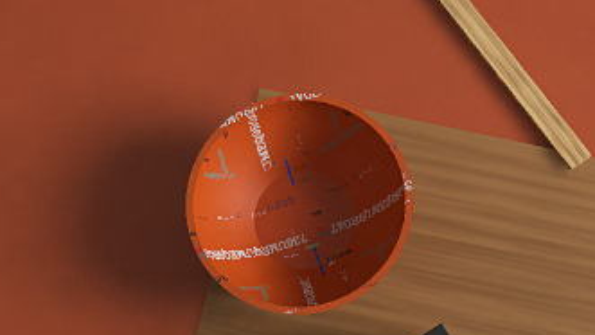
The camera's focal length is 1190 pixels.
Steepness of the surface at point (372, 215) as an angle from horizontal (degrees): 48 deg
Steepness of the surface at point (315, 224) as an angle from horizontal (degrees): 0 deg
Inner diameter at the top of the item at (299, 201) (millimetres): 100 mm
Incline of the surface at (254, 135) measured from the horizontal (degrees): 59 deg
